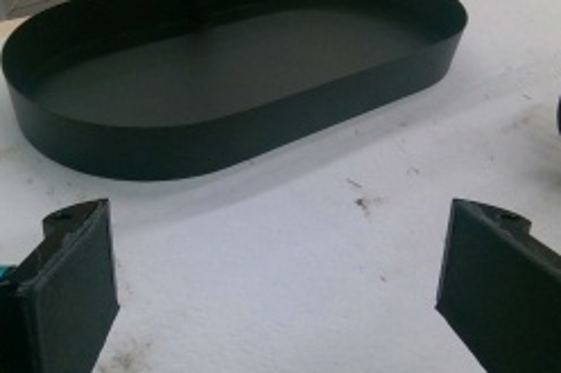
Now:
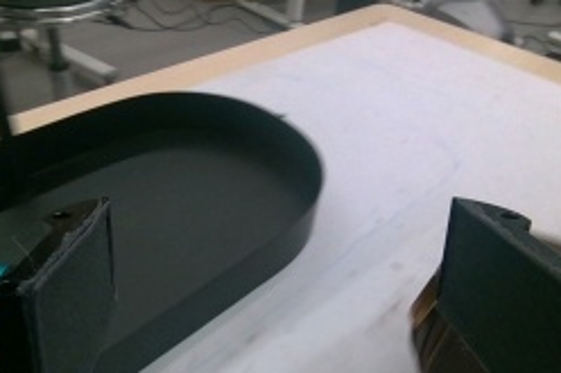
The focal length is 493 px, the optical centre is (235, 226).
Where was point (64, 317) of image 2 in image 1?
on the gripper
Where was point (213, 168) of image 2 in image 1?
[358, 23]
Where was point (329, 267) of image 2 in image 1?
[466, 91]
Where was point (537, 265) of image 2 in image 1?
on the gripper
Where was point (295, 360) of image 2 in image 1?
[441, 140]
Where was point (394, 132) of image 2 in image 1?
[522, 13]
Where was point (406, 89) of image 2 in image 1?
out of view
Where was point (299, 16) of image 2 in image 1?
out of view
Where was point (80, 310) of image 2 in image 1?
on the gripper
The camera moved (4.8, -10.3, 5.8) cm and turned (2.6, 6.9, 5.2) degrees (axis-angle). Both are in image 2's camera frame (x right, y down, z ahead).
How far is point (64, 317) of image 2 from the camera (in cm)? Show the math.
In image 1: it moves with the camera, so can't triangulate
Estimated depth ≈ 8.0 cm
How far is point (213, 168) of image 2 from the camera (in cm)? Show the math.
In image 1: (358, 23)
Lens distortion: small
Without the rotation = (358, 23) rotated by (-2.6, -6.9, -5.2) degrees = (278, 45)
Disparity in y = 45 - 168 = -123 px
Pixels from centre = 45 - 226 = -181 px
Depth = (focal length × move down - pixels from centre × move ahead) / disparity = (493 × (-10.3) - (-181) × 5.8) / (-123) = (-5077.9 - (-1049.8)) / (-123) = -4028.1 / (-123) = 32.7 cm
